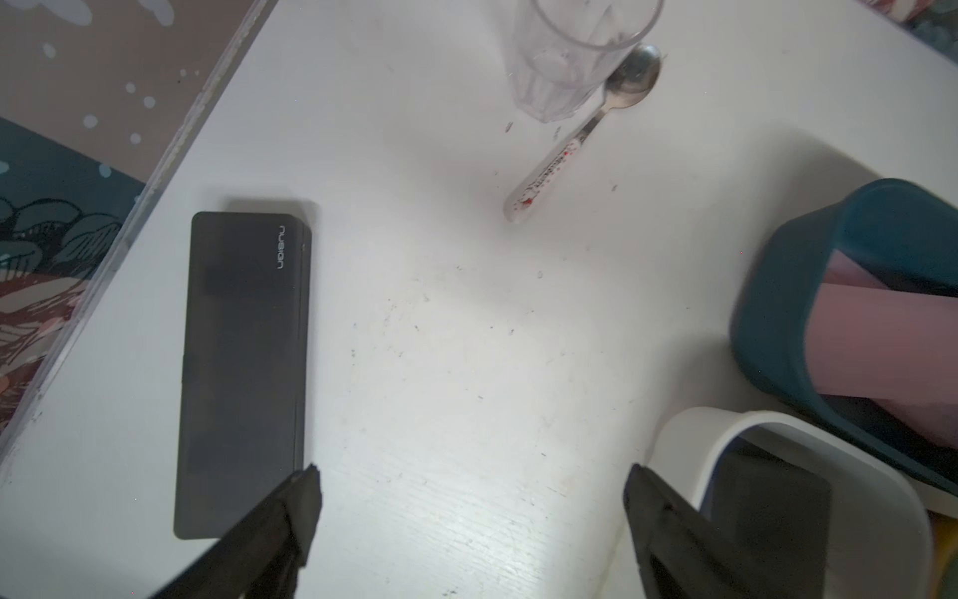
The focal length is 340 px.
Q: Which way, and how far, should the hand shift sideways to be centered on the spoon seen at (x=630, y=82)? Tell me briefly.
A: Approximately 4.9 inches to the right.
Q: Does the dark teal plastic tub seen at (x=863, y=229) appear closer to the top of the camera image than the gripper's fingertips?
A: Yes.
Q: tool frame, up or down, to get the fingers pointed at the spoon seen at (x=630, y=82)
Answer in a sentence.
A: In the end effector's frame, pointing straight at the spoon seen at (x=630, y=82) requires the gripper to move up.
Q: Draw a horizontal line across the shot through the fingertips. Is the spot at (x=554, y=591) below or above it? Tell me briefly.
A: The spot at (x=554, y=591) appears below the fingertips in the shot.
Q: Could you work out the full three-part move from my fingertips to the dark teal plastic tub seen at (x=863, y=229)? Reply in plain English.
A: About 12.2 inches to the right, 0.4 inches up and 7.7 inches forward.
